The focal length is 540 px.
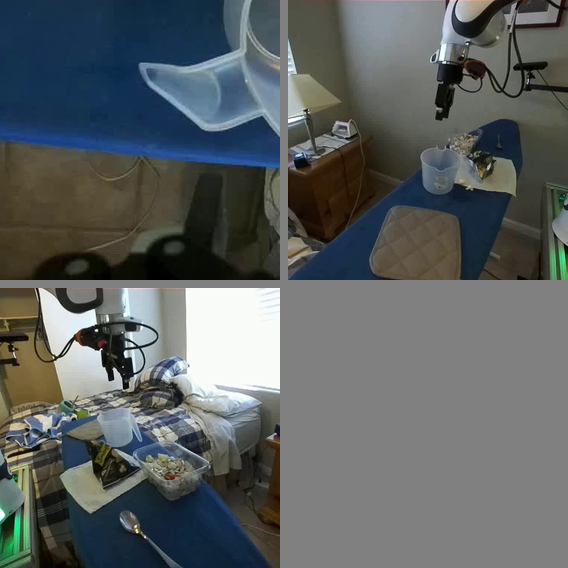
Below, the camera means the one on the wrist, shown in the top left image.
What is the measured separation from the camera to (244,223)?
1596mm

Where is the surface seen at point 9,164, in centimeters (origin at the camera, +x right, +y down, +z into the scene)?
(-30.4, 5.8, 143.5)

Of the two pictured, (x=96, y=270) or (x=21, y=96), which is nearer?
(x=96, y=270)

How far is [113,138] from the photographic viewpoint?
15.61 inches

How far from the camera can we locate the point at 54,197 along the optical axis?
1.480 m

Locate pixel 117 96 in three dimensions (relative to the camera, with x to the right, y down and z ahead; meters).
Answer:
(-0.014, -0.029, 0.383)

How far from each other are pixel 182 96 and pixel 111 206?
1.230 m

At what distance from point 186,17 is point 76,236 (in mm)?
1238

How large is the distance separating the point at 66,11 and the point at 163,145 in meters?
0.112

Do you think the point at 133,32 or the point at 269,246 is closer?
the point at 133,32

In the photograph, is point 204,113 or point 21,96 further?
point 21,96

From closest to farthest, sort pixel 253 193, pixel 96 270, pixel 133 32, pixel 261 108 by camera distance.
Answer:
1. pixel 96 270
2. pixel 261 108
3. pixel 133 32
4. pixel 253 193

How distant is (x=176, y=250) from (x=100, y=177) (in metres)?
1.352

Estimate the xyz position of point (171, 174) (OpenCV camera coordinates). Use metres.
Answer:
(0.084, 0.093, 1.477)

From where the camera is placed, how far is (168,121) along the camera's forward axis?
39.1 centimetres

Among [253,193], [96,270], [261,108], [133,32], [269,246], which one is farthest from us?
[253,193]

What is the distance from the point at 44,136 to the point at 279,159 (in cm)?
16.7

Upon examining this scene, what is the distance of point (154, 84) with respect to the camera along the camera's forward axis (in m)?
0.335

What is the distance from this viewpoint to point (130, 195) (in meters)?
1.492

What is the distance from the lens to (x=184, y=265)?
0.363 feet

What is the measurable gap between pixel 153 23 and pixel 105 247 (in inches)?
49.44

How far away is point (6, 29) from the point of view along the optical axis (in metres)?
0.363

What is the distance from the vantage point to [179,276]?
0.108 metres
